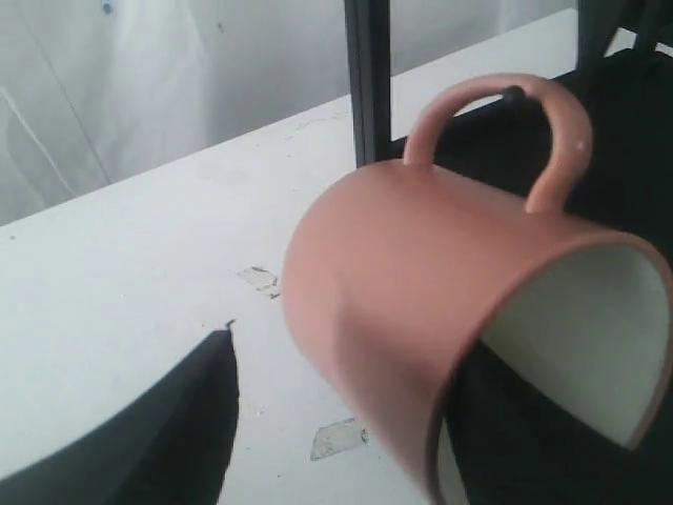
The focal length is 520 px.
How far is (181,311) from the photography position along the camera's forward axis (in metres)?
0.457

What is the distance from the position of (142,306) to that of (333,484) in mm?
233

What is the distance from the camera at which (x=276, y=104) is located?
75.4cm

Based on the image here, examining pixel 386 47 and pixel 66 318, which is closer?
pixel 386 47

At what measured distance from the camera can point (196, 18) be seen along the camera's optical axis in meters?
0.631

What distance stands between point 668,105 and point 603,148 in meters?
0.063

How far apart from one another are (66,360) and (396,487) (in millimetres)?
282

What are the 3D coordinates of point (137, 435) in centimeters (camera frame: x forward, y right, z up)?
(7.9, -3.0, -3.1)

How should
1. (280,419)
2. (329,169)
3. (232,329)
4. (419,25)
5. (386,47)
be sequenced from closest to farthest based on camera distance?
1. (386,47)
2. (280,419)
3. (232,329)
4. (329,169)
5. (419,25)

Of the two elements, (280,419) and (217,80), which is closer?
(280,419)

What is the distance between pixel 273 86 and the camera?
2.426 feet

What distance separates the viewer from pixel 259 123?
0.756 meters

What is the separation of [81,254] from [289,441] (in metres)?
0.300

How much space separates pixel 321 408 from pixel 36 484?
0.328m

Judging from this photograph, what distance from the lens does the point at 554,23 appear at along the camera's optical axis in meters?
0.866

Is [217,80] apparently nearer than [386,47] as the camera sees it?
No

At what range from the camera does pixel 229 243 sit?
51.7 cm

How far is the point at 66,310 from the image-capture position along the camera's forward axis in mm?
469

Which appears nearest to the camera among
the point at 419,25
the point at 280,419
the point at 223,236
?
the point at 280,419

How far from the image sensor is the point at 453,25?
82.3cm

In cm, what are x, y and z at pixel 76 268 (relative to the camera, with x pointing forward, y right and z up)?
(50.8, -25.1, -3.9)

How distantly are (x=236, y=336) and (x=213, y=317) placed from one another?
0.101 feet

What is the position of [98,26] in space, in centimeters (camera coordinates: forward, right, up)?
(58.2, -26.3, 22.5)
